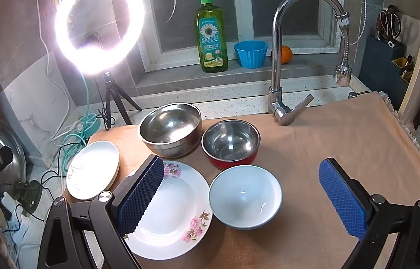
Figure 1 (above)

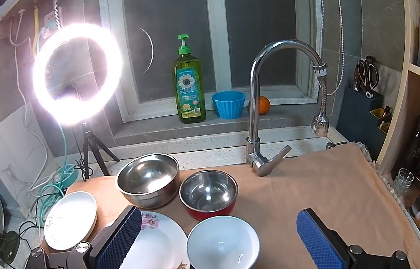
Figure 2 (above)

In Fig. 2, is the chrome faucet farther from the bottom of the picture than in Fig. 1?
no

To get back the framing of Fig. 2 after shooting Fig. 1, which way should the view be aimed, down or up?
up

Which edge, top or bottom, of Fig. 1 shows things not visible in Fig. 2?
bottom

